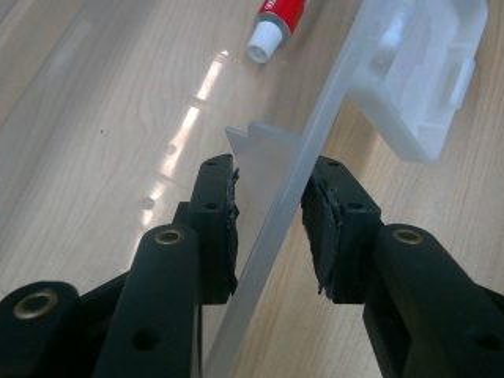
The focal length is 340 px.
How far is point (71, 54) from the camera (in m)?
0.209
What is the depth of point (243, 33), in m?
0.202
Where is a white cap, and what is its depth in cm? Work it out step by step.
Location: (266, 35)
Endpoints: (252, 36), (276, 48)
Span in pixels = √((276 − 252)² + (48 − 36)²) = 27 px
True span ≈ 1.4 cm
Distance from the camera = focal length × true span / span in pixels = 340 × 1.4 / 27 = 17.6 cm
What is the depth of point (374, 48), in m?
0.082
